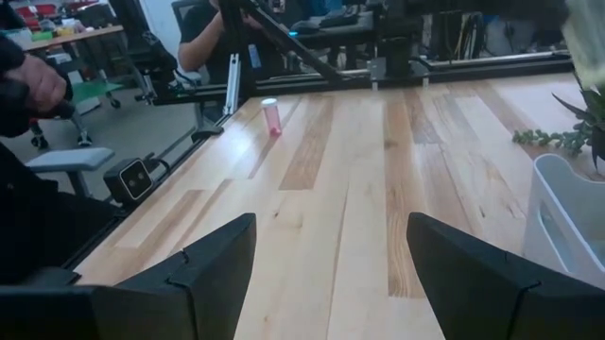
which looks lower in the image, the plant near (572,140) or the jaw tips The jaw tips are lower in the image.
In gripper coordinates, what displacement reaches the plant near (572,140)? Move 32 centimeters right, 4 centimeters down and 27 centimeters forward.
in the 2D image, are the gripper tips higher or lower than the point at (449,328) In the 2D image, the gripper tips appear higher than the point at (449,328).
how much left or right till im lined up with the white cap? It's 7 centimeters left.
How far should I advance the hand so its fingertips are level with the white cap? 44 centimeters along the approach axis.
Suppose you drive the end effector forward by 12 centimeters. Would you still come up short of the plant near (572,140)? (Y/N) Y
